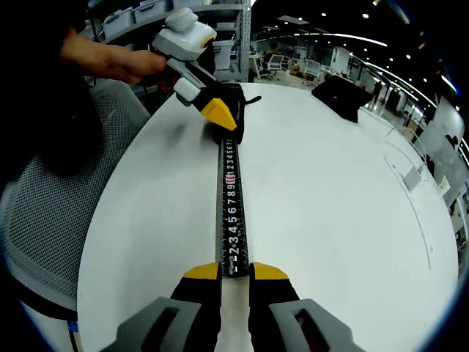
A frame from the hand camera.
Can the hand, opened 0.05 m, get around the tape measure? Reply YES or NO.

YES

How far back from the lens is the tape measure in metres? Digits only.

0.113

